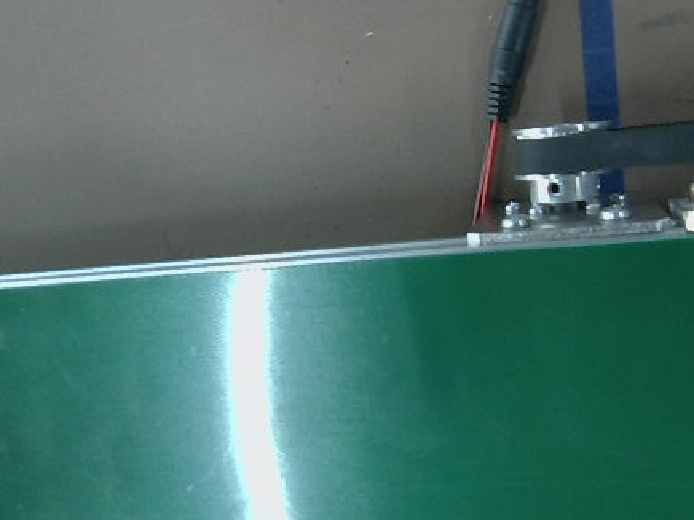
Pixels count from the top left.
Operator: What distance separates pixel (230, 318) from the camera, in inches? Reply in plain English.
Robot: Along the camera's viewing axis, pixel (230, 318) is 8.2 in out.
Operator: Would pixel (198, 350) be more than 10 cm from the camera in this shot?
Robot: Yes
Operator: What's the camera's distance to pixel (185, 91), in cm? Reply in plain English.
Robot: Measured from the camera, pixel (185, 91) is 27.0 cm away.
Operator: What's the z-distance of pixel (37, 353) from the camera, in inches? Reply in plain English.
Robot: The z-distance from the camera to pixel (37, 353) is 8.9 in.
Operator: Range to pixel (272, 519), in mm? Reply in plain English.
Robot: Pixel (272, 519) sits 215 mm from the camera.
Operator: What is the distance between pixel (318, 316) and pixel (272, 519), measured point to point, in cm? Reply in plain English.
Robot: Pixel (318, 316) and pixel (272, 519) sit about 6.3 cm from each other.
